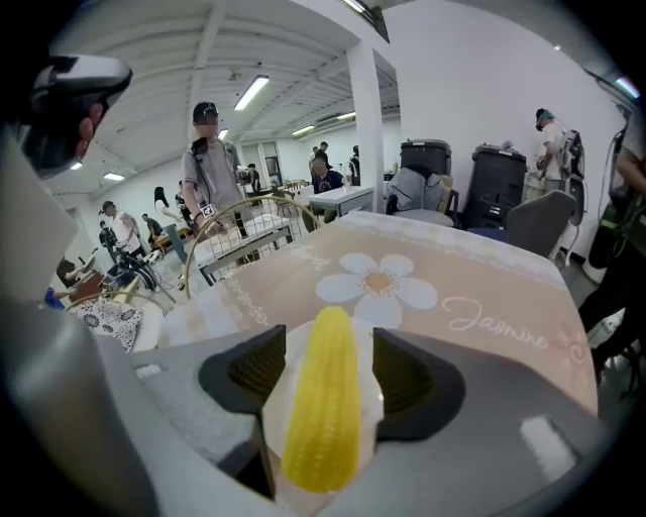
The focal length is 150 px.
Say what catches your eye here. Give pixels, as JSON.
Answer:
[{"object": "corn cob", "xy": [323, 414]}]

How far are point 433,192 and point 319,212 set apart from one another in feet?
5.132

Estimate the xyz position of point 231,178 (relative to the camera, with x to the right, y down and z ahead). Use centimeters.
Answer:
(-75.4, -59.4, 101.3)

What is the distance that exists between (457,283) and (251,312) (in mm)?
323

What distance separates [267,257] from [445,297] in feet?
1.123

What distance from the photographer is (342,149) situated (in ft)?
15.692

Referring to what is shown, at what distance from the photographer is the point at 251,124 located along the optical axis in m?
3.241

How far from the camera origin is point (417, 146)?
1276 millimetres

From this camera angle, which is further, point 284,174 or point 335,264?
point 284,174

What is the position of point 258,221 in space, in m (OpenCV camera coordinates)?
(-0.559, -0.260, 1.170)

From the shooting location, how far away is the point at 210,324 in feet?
0.616

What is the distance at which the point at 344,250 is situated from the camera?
0.315 m

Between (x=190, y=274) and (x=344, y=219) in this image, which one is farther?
(x=190, y=274)

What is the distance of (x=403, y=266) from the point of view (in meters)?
0.249

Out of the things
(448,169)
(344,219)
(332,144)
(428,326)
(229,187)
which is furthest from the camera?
(332,144)

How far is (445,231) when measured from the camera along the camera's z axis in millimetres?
324

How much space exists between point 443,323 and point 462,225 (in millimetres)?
1894

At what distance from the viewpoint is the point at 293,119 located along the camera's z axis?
373.1 centimetres
